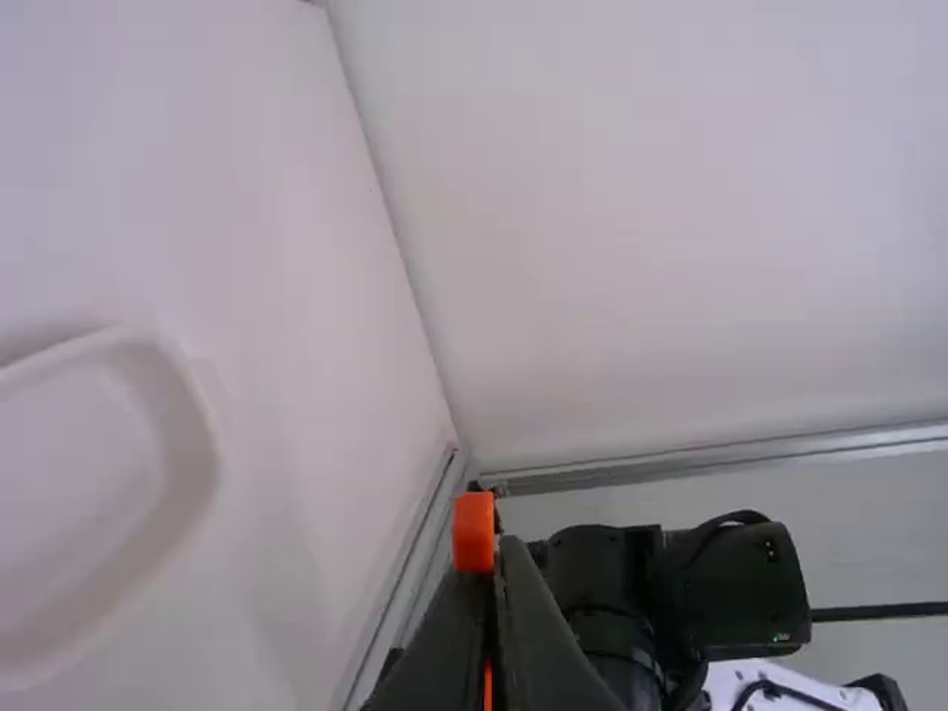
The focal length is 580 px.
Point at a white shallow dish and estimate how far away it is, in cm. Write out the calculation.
Location: (110, 470)
Edges: (109, 329), (109, 616)
Span in pixels = 616 - 329 = 287 px
Actual span ~ 16.4 cm
Depth = focal length * actual span / span in pixels = 580 * 16.4 / 287 = 33.1 cm
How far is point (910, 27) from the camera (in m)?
0.684
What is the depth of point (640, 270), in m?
0.855
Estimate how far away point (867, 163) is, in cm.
74.7
